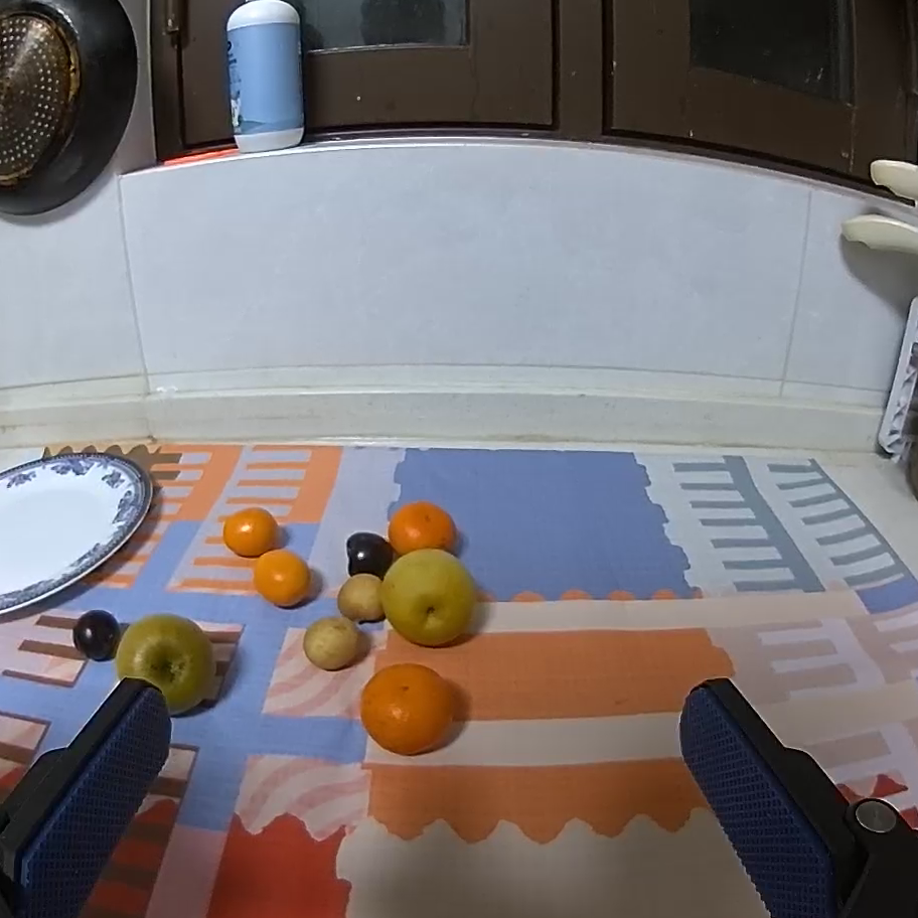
If fog creeps into the image from the top edge, which of the soap bottle located at 263,29 or the orange located at 408,707 is swallowed first? the soap bottle
With x growing to the right, is centre_x minus the blue-and-white patterned plate located at 39,524's x greater than zero? yes
If the arm was aimed at the orange located at 408,707 but stopped at the soap bottle located at 263,29, on which side of its target did it miss, right or left? left
Viewed in portrait after an anticlockwise quarter-turn, does the blue-and-white patterned plate located at 39,524 lie toward the top or bottom? bottom
If the soap bottle located at 263,29 shifted slightly right in the frame, would the horizontal distance between the soap bottle located at 263,29 and the orange located at 408,707 shrink? yes
